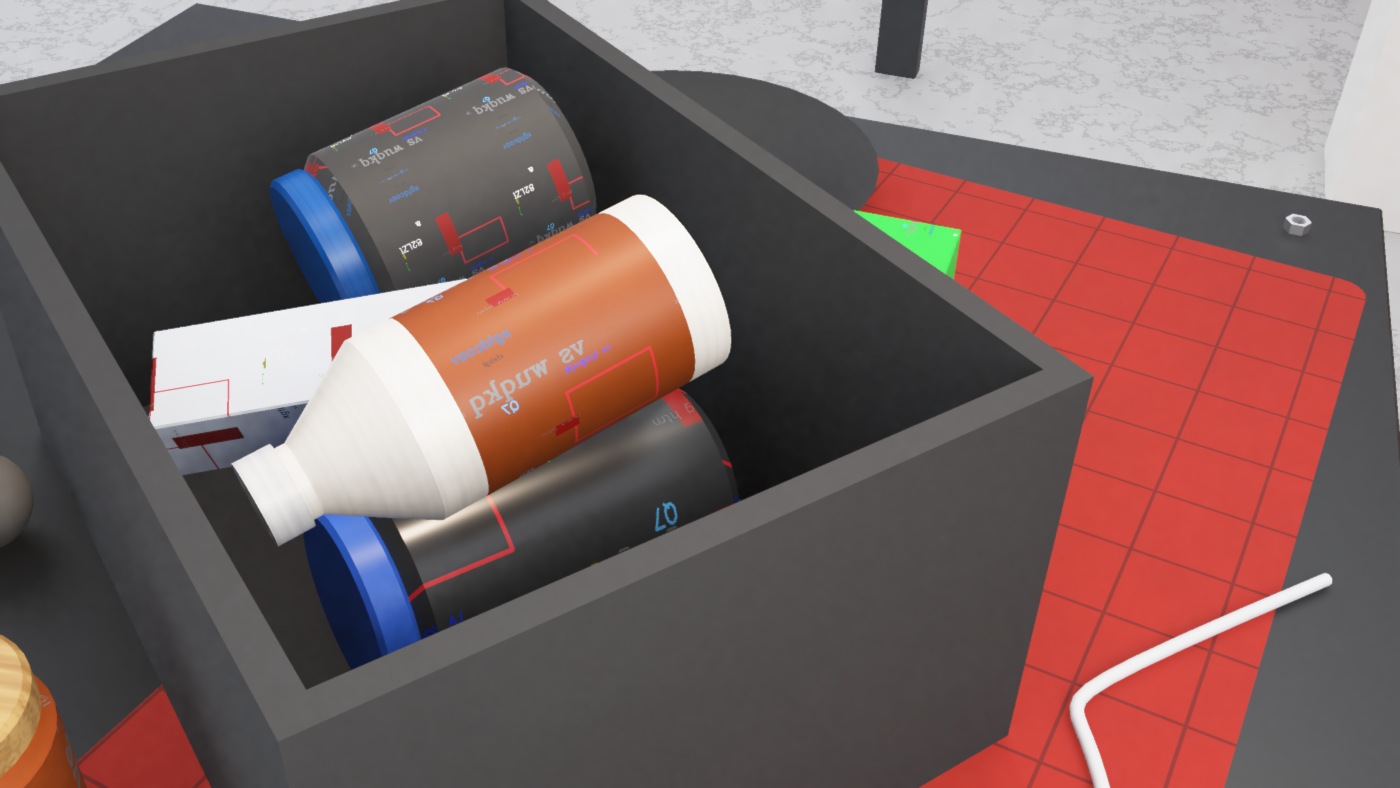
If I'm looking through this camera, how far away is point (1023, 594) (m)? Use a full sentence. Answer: Looking through the camera, point (1023, 594) is about 0.487 m away.
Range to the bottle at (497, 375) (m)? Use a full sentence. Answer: The scene depth at the bottle at (497, 375) is 0.447 m.
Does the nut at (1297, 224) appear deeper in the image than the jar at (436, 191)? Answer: Yep.
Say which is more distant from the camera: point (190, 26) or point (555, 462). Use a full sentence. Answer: Of point (190, 26) and point (555, 462), the one sitting further away is point (190, 26).
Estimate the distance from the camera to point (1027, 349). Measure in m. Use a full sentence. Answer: From the lens, point (1027, 349) is about 0.448 m away.
